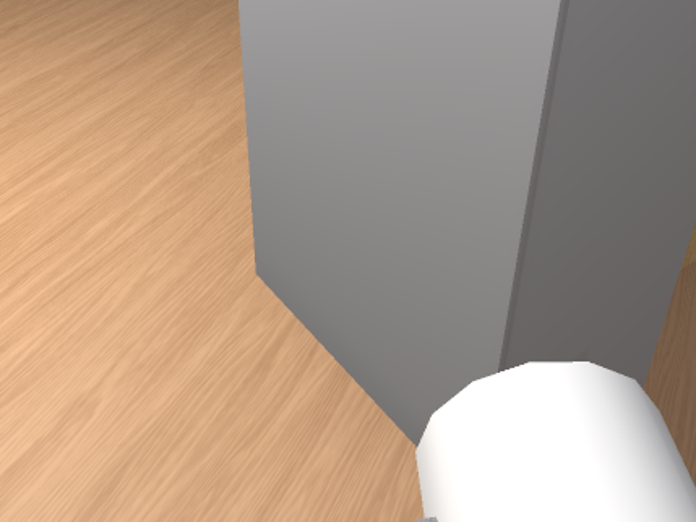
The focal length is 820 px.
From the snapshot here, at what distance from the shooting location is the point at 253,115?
2.587 ft

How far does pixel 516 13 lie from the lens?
449 millimetres

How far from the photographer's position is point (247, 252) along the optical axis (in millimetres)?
955

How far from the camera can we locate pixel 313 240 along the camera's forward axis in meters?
0.765

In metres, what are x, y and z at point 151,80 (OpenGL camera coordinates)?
(-0.323, 0.297, -1.337)

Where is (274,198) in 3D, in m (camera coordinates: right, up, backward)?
(-0.073, 0.062, -0.809)

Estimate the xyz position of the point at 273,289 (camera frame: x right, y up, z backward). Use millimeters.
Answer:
(-82, -31, -892)

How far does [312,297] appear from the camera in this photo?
2.658 ft

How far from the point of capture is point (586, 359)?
63.9cm

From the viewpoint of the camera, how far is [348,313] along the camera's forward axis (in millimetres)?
753

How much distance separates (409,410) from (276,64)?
0.325 meters

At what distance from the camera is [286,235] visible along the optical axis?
815 millimetres

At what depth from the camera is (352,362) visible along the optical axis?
778 mm
